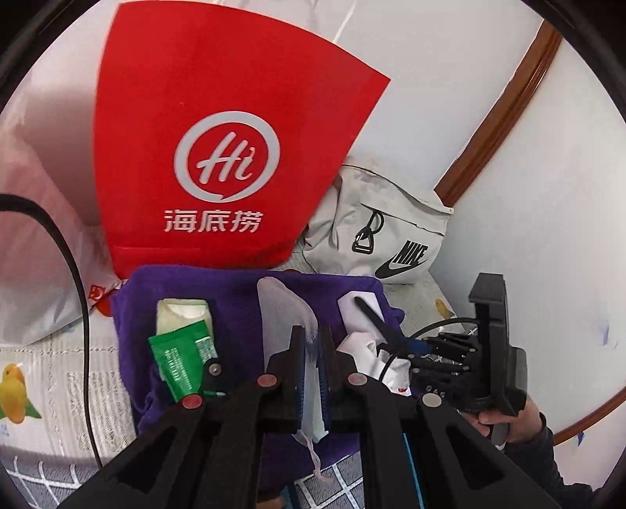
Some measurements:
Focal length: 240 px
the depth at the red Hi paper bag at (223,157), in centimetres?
Around 16.1 cm

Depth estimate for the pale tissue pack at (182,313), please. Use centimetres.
Around 19.8 cm

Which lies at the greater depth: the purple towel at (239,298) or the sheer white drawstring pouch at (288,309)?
The purple towel

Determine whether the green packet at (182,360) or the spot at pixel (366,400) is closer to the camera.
The spot at pixel (366,400)

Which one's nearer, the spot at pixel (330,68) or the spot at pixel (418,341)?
The spot at pixel (330,68)

